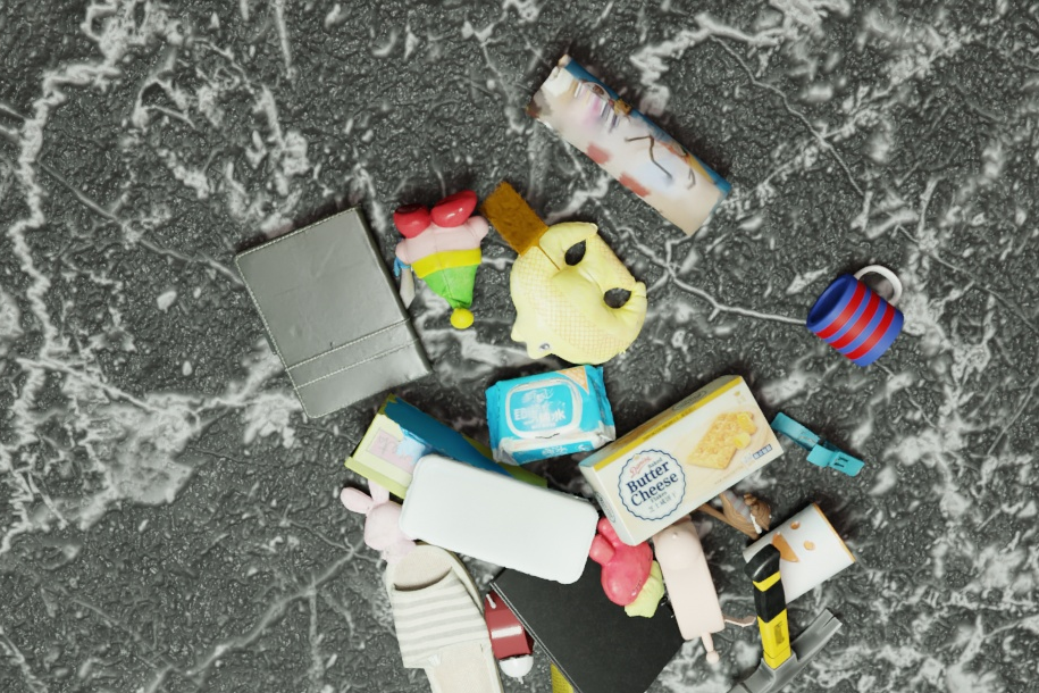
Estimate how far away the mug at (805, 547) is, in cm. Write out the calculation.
Endpoints: (747, 561), (822, 511)
Real span ≈ 10.7 cm
Span in pixels = √((822 − 747)² + (561 − 511)²) = 90 px
Focal length ≈ 1040 px
Depth = focal length × real span / span in pixels = 1040 × 10.7 / 90 = 123.6 cm
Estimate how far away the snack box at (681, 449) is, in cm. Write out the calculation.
Endpoints: (602, 509), (762, 411)
Real span ≈ 21.3 cm
Span in pixels = √((762 − 602)² + (509 − 411)²) = 188 px
Depth = focal length × real span / span in pixels = 1040 × 21.3 / 188 = 117.8 cm
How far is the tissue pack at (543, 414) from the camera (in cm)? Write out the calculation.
Endpoints: (487, 426), (610, 403)
Real span ≈ 14.2 cm
Span in pixels = √((610 − 487)² + (426 − 403)²) = 125 px
Depth = focal length × real span / span in pixels = 1040 × 14.2 / 125 = 118.1 cm
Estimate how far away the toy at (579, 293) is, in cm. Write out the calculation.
Endpoints: (578, 222), (578, 364)
Real span ≈ 16.0 cm
Span in pixels = 364 − 222 = 142 px
Depth = focal length × real span / span in pixels = 1040 × 16.0 / 142 = 117.2 cm
